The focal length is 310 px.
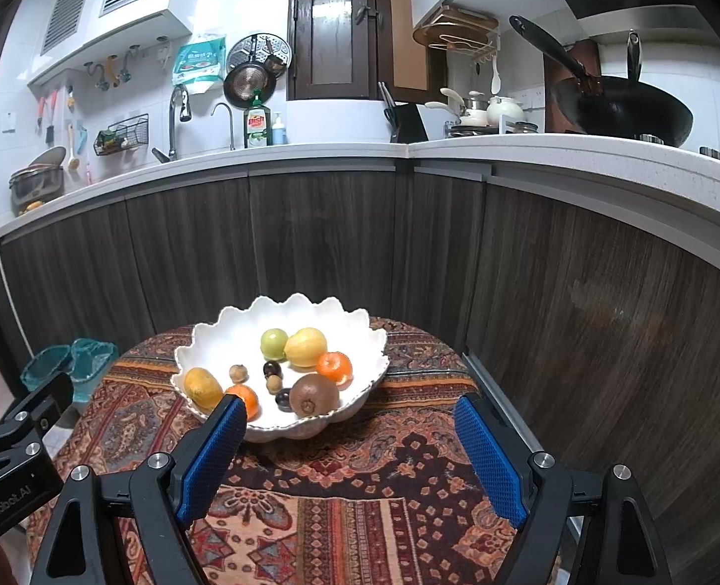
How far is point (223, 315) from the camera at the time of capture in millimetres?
455

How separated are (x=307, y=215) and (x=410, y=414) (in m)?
0.62

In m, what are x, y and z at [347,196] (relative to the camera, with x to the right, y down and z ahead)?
(-0.034, -0.264, 0.816)

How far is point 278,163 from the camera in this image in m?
0.75

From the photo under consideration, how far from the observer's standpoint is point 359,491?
10.14 inches

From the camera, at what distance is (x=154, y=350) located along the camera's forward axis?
45.9cm

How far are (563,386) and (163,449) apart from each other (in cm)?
49.6

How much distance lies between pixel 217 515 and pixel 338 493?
0.12 metres

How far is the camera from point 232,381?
391 millimetres

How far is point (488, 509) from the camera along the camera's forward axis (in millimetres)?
224

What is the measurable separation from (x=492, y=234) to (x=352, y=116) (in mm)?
1038

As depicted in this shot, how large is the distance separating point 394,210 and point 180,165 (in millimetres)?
616

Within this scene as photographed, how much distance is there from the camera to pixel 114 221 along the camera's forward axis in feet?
2.31

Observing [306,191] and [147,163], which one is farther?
[147,163]

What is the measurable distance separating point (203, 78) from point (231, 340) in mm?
1215

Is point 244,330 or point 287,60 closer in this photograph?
point 244,330

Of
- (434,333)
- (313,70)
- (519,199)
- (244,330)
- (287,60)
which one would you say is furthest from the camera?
(313,70)

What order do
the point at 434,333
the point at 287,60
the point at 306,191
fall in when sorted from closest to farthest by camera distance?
1. the point at 434,333
2. the point at 306,191
3. the point at 287,60

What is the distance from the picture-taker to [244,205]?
777mm

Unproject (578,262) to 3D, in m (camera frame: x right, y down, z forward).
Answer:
(0.249, -0.039, 0.285)

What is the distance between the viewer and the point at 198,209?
0.75 meters

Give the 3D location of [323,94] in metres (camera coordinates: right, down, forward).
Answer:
(-0.159, -0.902, 1.185)

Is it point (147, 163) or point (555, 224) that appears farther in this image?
point (147, 163)
